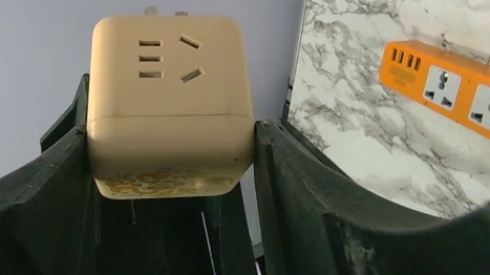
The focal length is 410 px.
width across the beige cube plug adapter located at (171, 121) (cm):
5
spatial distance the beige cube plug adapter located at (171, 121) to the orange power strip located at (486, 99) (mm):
323
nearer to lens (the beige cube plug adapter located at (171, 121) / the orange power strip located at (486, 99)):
beige cube plug adapter
